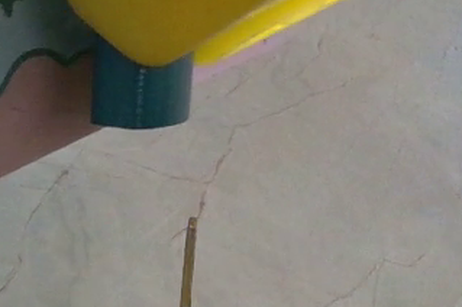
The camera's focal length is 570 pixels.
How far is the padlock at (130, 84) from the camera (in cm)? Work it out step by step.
Actual size: about 1.2 cm
Edges: (93, 81), (190, 90)
Size in the image = sqrt((190 - 93)^2 + (90 - 81)^2) = 97 px
Distance from the camera = focal length * actual size / size in the image = 570 * 1.2 / 97 = 7.1 cm
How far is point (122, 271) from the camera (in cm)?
18.9
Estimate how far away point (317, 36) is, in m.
0.314
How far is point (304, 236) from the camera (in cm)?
23.3
